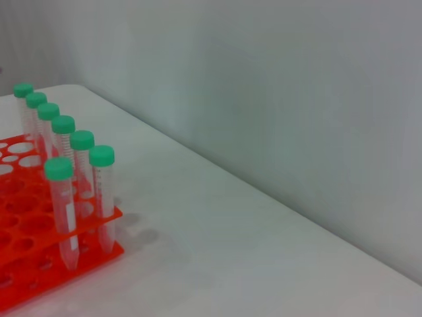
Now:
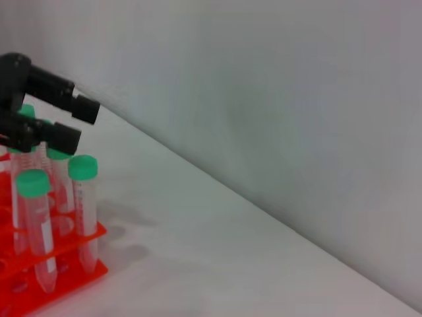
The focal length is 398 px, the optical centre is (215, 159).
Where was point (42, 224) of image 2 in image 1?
[67, 205]
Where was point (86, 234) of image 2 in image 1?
[104, 216]
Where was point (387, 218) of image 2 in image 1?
[380, 201]
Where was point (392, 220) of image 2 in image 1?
[385, 203]
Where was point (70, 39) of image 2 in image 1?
[83, 41]
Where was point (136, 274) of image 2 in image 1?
[149, 254]
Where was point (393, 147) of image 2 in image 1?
[384, 135]
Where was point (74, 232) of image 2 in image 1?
[94, 214]
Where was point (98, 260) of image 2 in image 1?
[115, 241]
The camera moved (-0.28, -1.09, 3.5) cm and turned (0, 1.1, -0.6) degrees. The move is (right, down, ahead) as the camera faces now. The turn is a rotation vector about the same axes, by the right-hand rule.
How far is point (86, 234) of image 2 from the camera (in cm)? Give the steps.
Same point in image 1: (104, 216)
Lens distortion: small
Without the rotation = (104, 216) rotated by (0, -1.1, 0.6) degrees = (95, 215)
Parallax in y = 215 - 234 = -19 px
Pixels from centre = 215 - 159 = 56 px
Depth = (focal length · move down - pixels from centre · move ahead) / parallax = (398 · (-1.09) - 56 · 3.5) / (-19) = (-433.82 - 196) / (-19) = -629.82 / (-19) = 33.1 cm
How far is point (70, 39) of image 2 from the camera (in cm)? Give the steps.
Same point in image 1: (83, 41)
Lens distortion: small
Without the rotation = (83, 41) rotated by (0, -1.1, 0.6) degrees = (76, 39)
Parallax in x = 76 - 70 = 6 px, too small to triangulate
Estimated depth ≈ 72.8 cm
